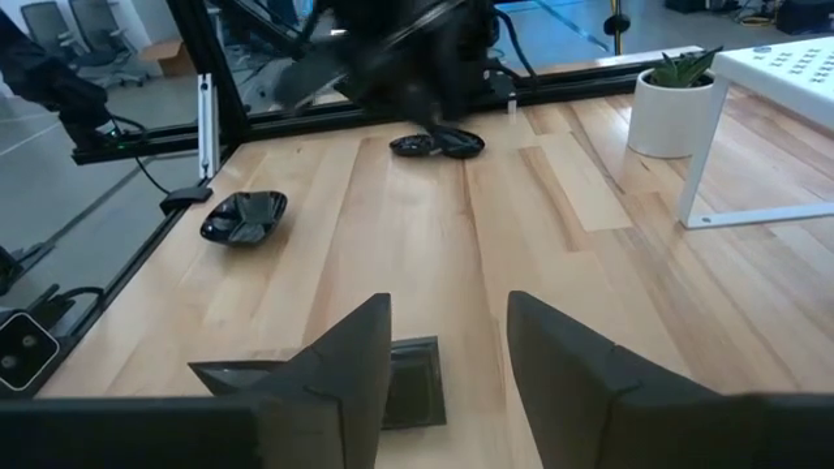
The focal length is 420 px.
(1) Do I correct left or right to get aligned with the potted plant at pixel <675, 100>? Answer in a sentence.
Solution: The side of the gripper that the potted plant at pixel <675, 100> is on is the right.
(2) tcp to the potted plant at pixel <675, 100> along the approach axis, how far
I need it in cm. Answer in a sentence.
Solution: Measured along the approach axis, the fingertips are short of the potted plant at pixel <675, 100> by 33.3 cm.
